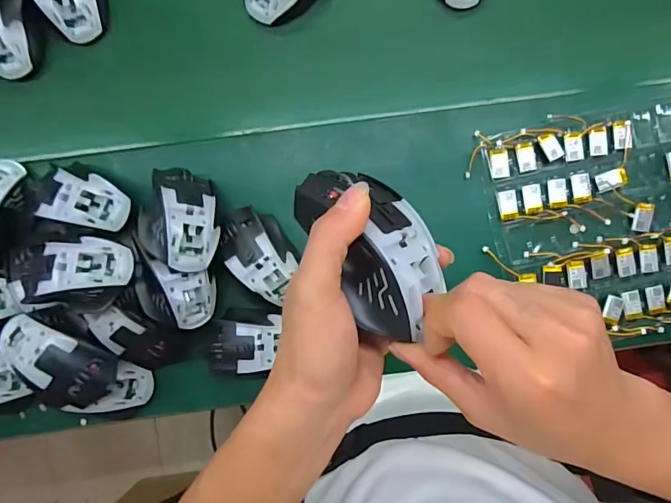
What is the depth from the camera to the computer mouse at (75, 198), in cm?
46.1
